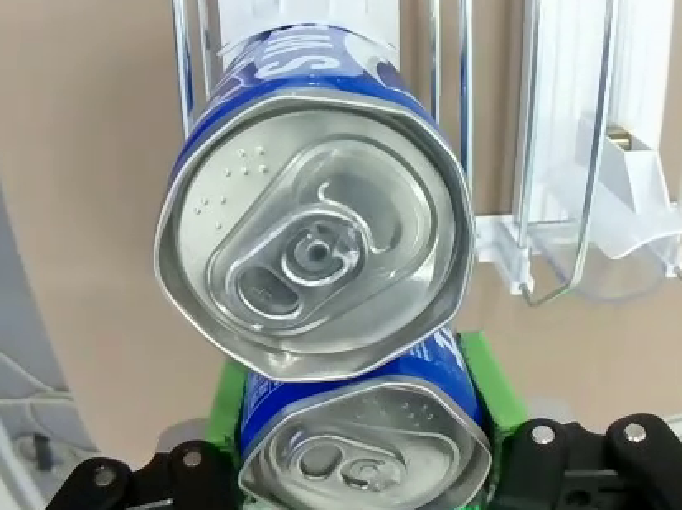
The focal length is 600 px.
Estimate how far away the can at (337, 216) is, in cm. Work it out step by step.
Actual size ≈ 4.7 cm
Edges: (187, 142), (467, 281)
Size in pixels = sqrt((467 - 187)^2 + (281 - 142)^2) = 313 px
Distance = focal length * actual size / size in pixels = 600 * 4.7 / 313 = 9.0 cm
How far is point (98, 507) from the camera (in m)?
0.089
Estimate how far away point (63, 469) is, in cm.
151.5
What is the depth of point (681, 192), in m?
0.254
